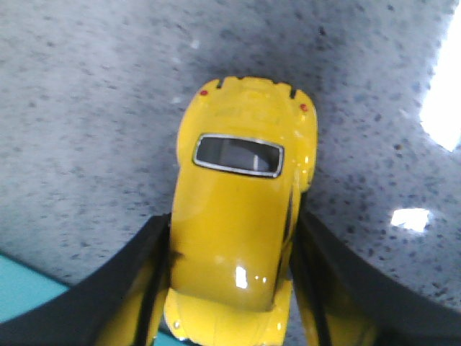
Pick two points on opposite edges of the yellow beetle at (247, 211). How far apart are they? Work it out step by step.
Physical size ≈ 3.9 cm
Endpoints: (173, 206), (297, 216)
Size in pixels = sqrt((297 - 173)^2 + (216 - 206)^2) = 124 px
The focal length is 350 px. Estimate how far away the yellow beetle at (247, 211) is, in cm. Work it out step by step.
Depth = focal length * physical size / size in pixels = 350 * 3.9 / 124 = 11.0 cm
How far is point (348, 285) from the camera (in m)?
0.075
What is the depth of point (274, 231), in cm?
10.4
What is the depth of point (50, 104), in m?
0.172
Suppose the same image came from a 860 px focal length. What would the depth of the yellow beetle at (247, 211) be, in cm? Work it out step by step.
Depth = focal length * physical size / size in pixels = 860 * 3.9 / 124 = 27.0 cm
